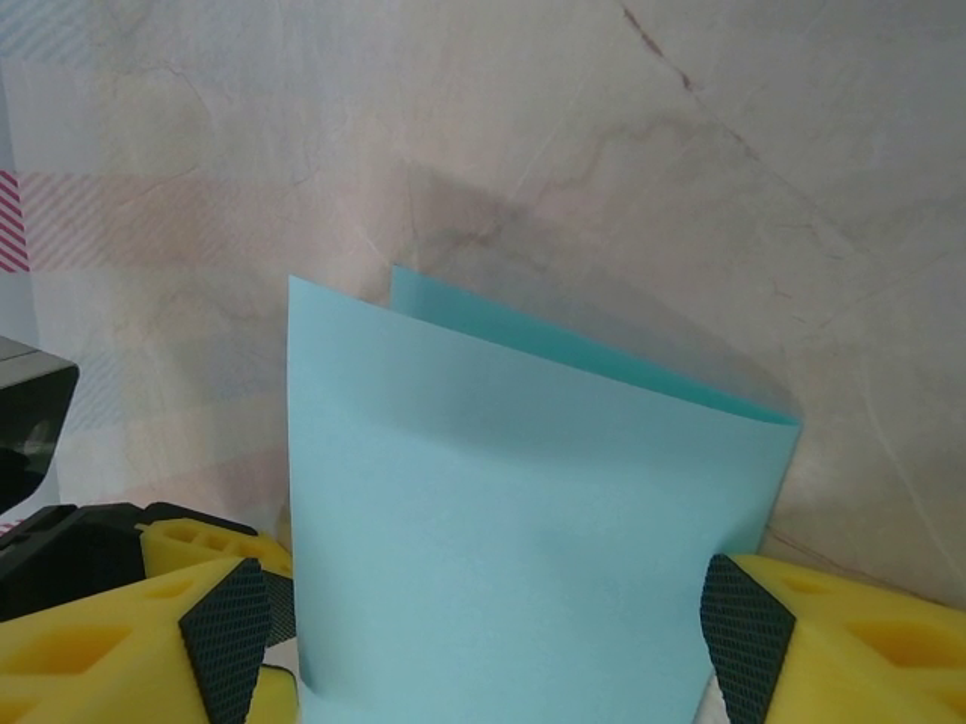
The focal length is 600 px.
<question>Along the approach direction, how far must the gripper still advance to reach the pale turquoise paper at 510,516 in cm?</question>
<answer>2.2 centimetres.</answer>
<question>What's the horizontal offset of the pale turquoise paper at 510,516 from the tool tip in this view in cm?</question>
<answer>0.5 centimetres to the right.</answer>
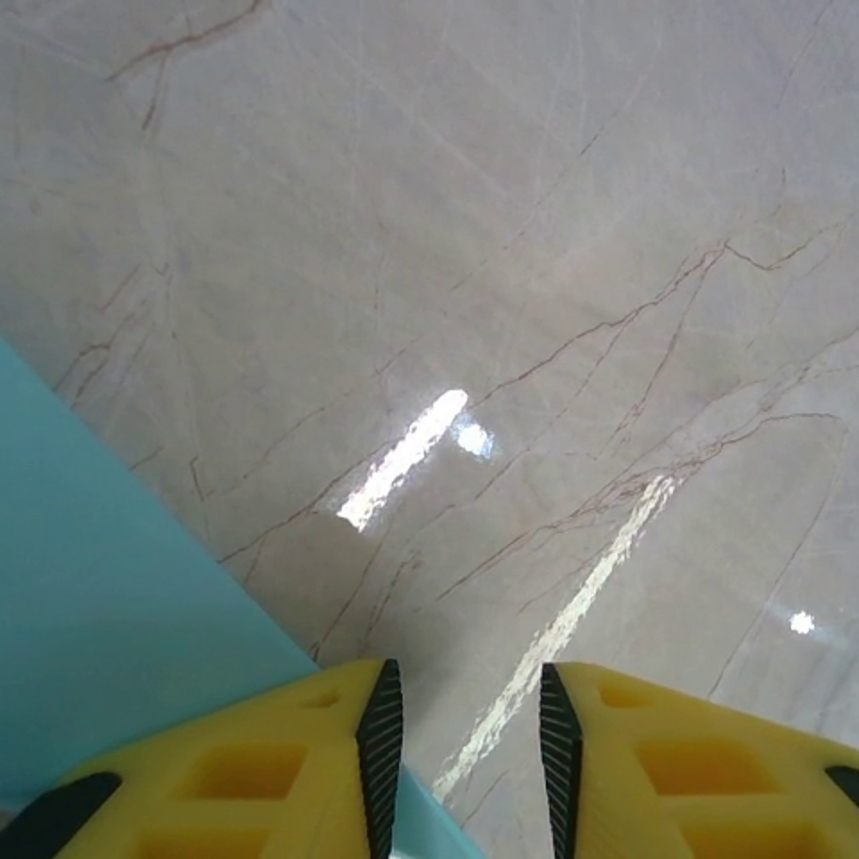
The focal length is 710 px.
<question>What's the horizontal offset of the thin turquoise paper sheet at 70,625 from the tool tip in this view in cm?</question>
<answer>4.1 centimetres to the left.</answer>
